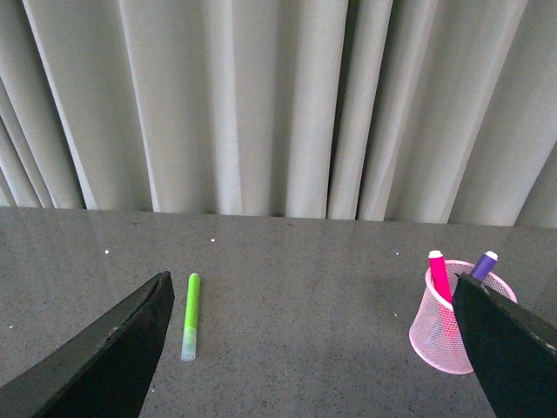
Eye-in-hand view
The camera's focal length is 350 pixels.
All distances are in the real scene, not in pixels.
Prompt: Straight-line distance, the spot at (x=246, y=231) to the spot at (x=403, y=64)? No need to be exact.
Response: 37 cm

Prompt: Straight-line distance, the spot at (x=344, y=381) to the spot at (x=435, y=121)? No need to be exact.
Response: 45 cm

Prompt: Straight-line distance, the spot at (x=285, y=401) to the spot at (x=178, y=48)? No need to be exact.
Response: 50 cm

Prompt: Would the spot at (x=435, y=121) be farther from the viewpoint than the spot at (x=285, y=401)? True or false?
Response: true

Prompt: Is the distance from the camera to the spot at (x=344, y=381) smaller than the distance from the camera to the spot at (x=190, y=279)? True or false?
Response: true

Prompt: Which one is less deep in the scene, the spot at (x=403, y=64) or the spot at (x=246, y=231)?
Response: the spot at (x=403, y=64)

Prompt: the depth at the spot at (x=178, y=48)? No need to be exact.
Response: 53 cm

